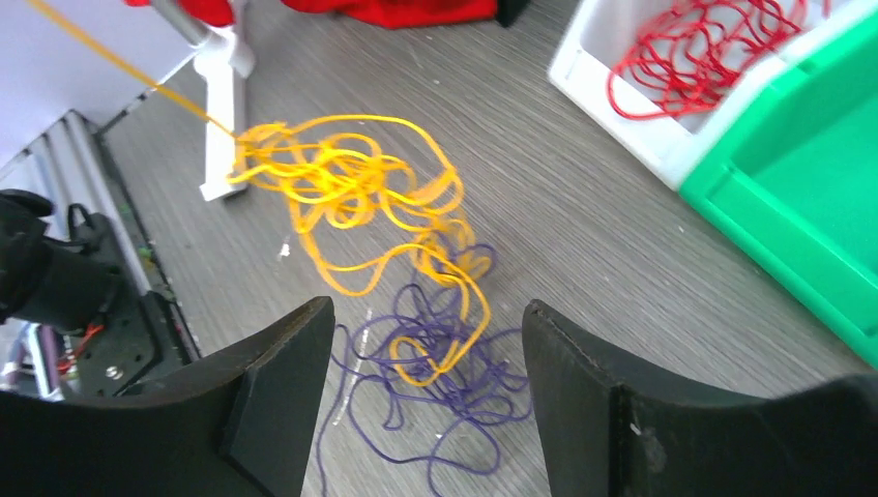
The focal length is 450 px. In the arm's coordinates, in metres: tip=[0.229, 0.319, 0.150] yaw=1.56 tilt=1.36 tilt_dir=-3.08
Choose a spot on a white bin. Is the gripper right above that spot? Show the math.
White bin: pixel (669, 144)
Going straight down, the gripper lands at: (498, 385)
Error right in the image ≈ 0.114 m
Error up in the image ≈ 0.115 m
Image right, in the arm's axes = (cos(yaw), sin(yaw)) = (cos(1.56), sin(1.56)) = (0.011, 1.000)
Image up, in the arm's axes = (-sin(yaw), cos(yaw)) = (-1.000, 0.011)
Move = error right × image right + error up × image up = 0.114 × (0.011, 1.000) + 0.115 × (-1.000, 0.011) = (-0.114, 0.115) m
Goal = tip + move = (0.229, 0.319) + (-0.114, 0.115) = (0.115, 0.434) m
Length of the move = √((-0.114)² + 0.115²) = 0.162 m
Lined up (within 0.02 m)? 0.162 ≥ 0.02, so no
